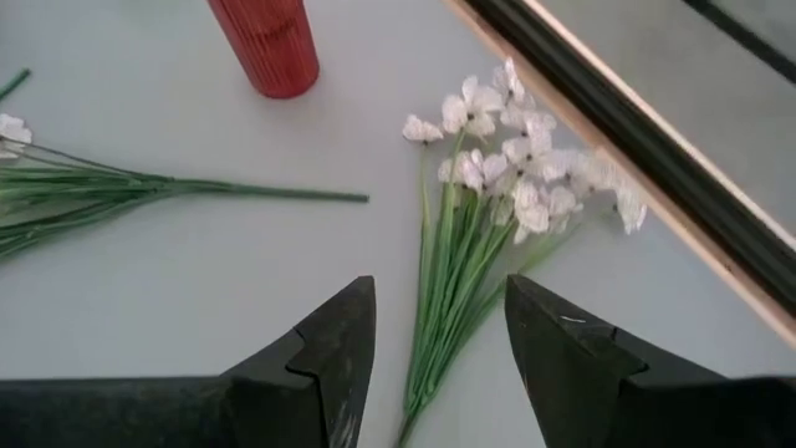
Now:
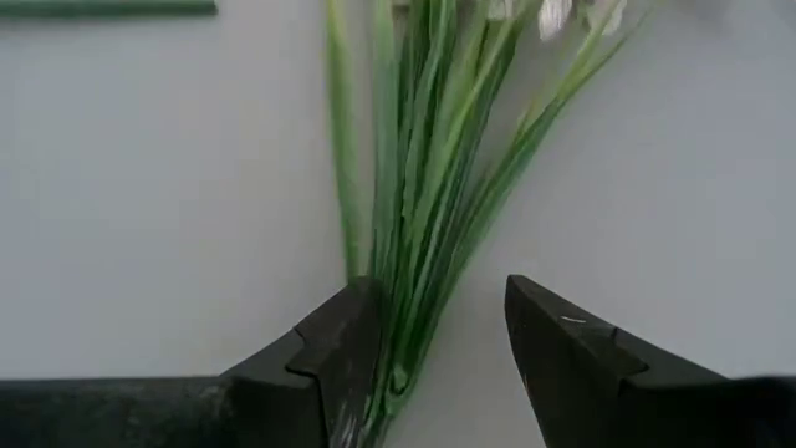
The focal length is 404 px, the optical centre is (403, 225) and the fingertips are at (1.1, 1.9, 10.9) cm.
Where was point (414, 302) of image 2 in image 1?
[441, 355]
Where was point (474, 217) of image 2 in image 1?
[474, 320]
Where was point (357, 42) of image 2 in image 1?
[434, 228]
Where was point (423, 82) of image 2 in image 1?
[459, 254]
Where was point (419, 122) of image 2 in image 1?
[455, 271]
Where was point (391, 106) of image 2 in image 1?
[445, 261]
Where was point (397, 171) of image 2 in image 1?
[443, 290]
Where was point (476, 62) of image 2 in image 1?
[485, 249]
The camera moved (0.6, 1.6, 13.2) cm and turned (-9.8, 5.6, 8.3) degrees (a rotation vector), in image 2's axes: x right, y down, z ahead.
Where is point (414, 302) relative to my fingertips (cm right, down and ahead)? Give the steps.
In image 1: (441, 355)
Lens distortion: small, but the parallax is too slight for a reliable depth
Depth by eye ~ 10.9 cm
Right of the camera = (x - centre x) * depth / focal length = (414 - 403) * 10.9 / 404 = 0.3 cm
Down from the camera = (y - centre y) * depth / focal length = (302 - 225) * 10.9 / 404 = 2.1 cm
From the fingertips = (right, down, depth) - fingertips = (0.3, 2.1, 10.9) - (1.1, 1.9, 10.9) = (-0.8, 0.2, 0.0) cm
Between the fingers? yes
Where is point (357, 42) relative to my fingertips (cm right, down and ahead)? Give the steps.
In image 1: (434, 228)
Lens distortion: small
Corrected for the turn = (434, 228) rotated by (9.8, -5.6, -8.3) degrees = (390, 157)
Disparity in y = 157 - 42 = 115 px
Pixels from centre = 157 - 225 = -68 px
Depth = (focal length * move down - pixels from centre * move ahead) / disparity = (404 * 1.6 - (-68) * 13.2) / 115 = (646.4 - (-897.6)) / 115 = 1544 / 115 = 13.4 cm
Right of the camera = (x - centre x) * depth / focal length = (357 - 403) * 13.4 / 404 = -1.5 cm
Down from the camera = (y - centre y) * depth / focal length = (42 - 225) * 13.4 / 404 = -6.1 cm
From the fingertips = (right, down, depth) - fingertips = (-1.5, -6.1, 13.4) - (1.1, 1.9, 10.9) = (-2.6, -8.0, 2.5) cm
Between the fingers? no
